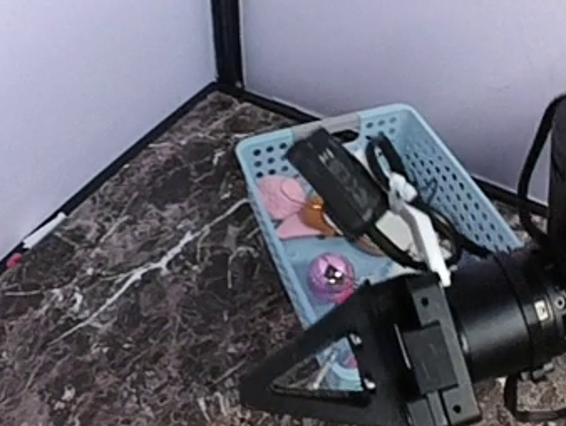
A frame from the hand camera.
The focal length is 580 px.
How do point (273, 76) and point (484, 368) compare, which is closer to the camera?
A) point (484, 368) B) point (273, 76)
A
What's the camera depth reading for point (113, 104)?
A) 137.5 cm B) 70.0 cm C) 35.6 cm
B
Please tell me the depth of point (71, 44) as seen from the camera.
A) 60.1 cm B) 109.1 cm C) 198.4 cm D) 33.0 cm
A
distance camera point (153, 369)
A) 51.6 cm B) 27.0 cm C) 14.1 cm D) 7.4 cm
A
